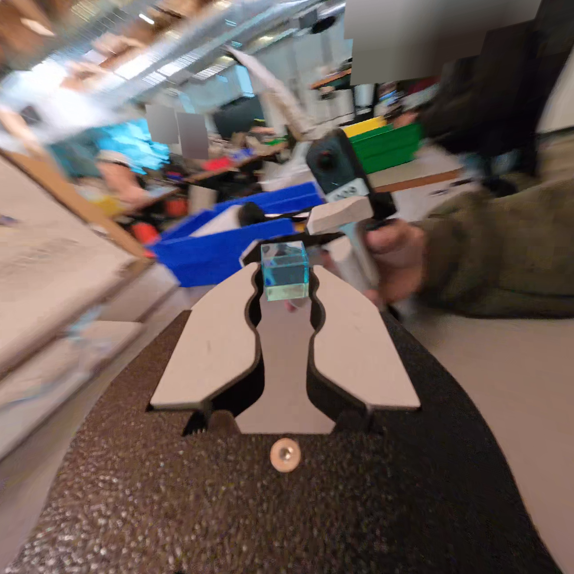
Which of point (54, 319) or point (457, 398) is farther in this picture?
point (54, 319)

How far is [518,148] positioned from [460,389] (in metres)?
1.183

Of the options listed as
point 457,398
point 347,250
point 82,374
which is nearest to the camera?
point 457,398

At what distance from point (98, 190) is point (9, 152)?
215.6 centimetres

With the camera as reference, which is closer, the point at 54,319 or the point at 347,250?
the point at 347,250

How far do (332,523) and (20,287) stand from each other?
383 millimetres

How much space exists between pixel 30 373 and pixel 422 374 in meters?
0.537

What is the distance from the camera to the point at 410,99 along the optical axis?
1.617 m

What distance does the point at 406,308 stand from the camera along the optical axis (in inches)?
11.08

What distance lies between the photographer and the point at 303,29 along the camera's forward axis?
195.51 inches

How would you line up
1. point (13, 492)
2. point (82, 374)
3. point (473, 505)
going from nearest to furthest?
point (473, 505), point (13, 492), point (82, 374)

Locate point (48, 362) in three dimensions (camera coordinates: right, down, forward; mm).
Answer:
(-375, 118, 385)

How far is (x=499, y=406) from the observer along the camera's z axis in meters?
0.175

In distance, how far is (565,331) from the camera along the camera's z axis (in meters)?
0.205

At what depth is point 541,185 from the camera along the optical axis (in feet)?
0.790

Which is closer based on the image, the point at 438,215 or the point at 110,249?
the point at 438,215

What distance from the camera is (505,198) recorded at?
0.247m

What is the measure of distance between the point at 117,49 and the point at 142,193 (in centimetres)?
497.1

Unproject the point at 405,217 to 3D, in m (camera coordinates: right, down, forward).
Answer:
(0.232, -0.137, 0.475)

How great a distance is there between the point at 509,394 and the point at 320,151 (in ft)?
0.840

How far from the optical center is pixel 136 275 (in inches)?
14.97

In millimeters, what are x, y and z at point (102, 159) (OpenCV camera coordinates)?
(-1527, -1060, 2025)

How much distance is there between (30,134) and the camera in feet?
15.971
